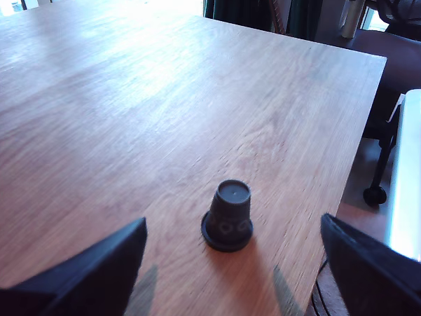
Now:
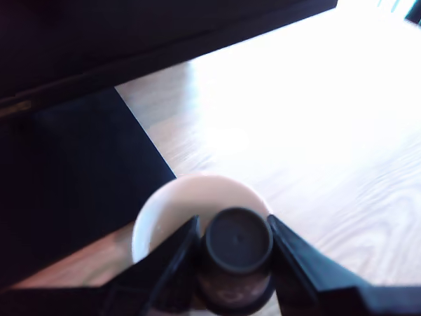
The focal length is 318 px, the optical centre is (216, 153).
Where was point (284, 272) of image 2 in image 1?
on the gripper
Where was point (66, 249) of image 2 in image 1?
out of view
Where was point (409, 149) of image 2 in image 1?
[120, 61]
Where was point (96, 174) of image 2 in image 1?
out of view
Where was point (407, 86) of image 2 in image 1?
[133, 34]
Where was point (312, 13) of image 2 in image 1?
out of view
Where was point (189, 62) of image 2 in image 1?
out of view
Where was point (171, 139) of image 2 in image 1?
out of view
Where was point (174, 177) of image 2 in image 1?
out of view
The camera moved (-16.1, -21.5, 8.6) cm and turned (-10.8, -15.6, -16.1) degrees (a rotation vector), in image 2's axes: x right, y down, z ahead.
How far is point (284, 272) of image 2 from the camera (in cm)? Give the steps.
In image 1: it moves with the camera, so can't triangulate
Depth by eye ≈ 10.0 cm
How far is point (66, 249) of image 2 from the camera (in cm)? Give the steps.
In image 1: out of view, so can't triangulate
Depth by eye ≈ 24.0 cm
